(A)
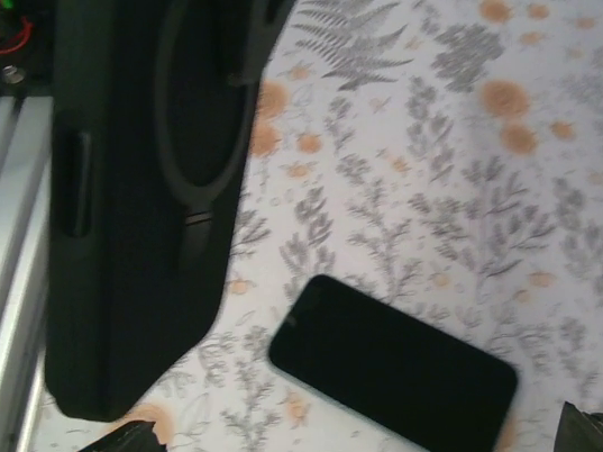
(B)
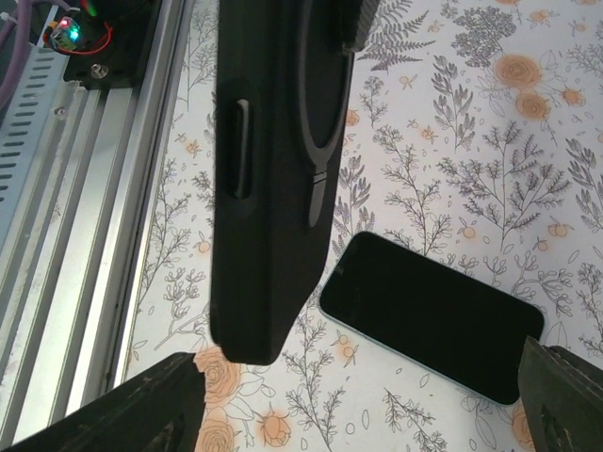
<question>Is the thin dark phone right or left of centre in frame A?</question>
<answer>right</answer>
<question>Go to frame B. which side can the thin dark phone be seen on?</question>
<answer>right</answer>
